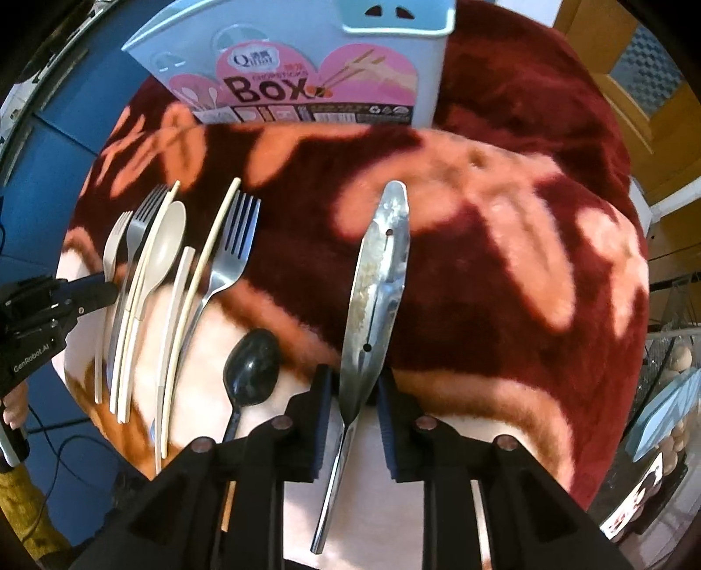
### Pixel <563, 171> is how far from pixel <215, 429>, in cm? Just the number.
28.6

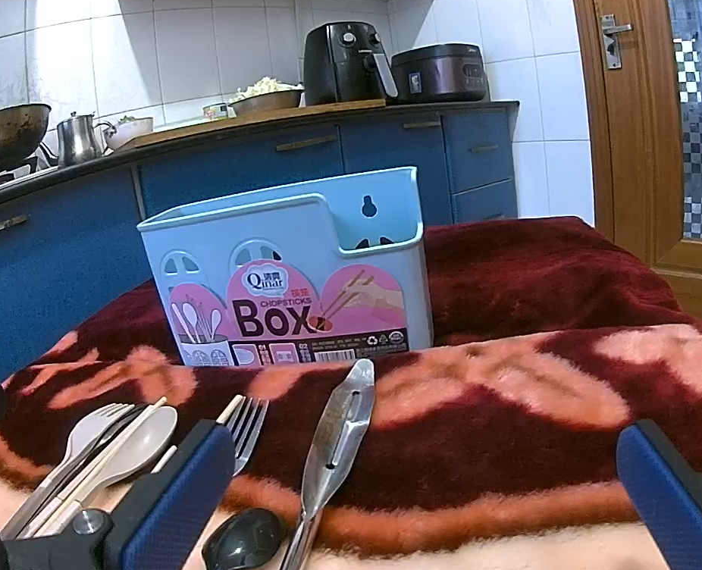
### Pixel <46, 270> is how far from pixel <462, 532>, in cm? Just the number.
74.7

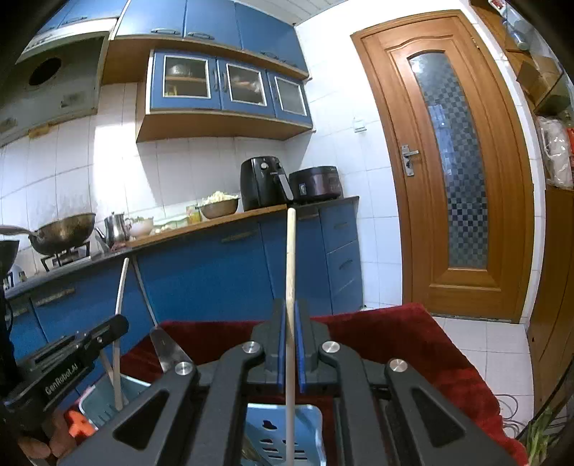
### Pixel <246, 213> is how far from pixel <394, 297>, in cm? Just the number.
113.1

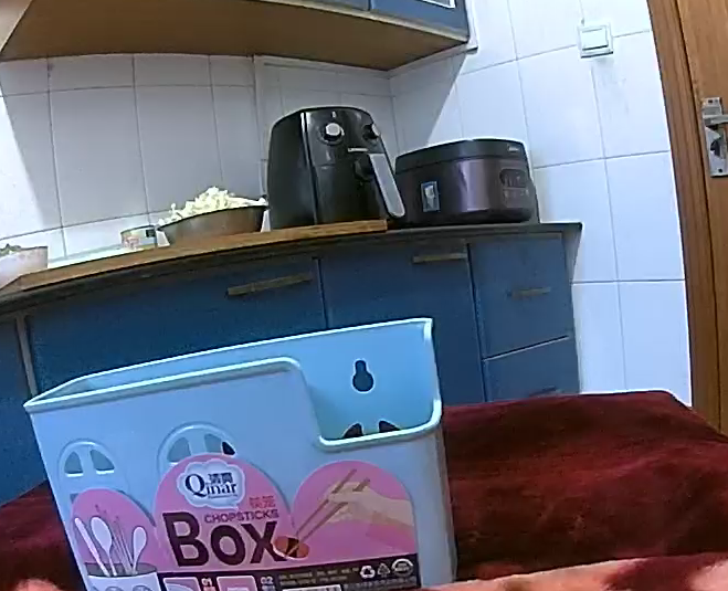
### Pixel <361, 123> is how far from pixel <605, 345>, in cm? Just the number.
77.3

